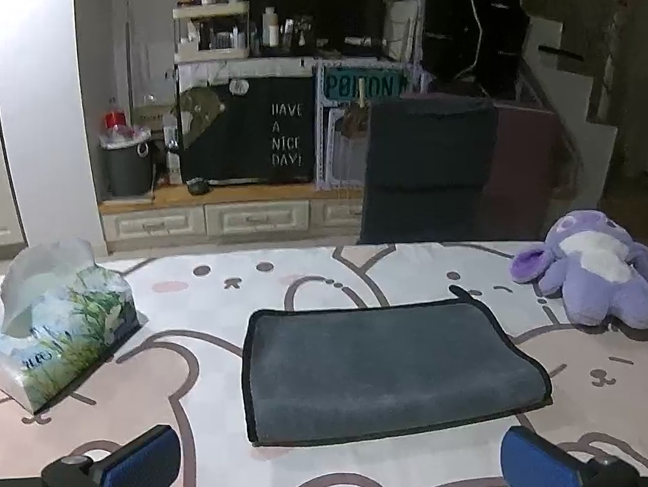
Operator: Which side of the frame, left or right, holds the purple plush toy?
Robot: Right
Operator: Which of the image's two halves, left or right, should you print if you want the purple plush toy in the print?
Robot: Right
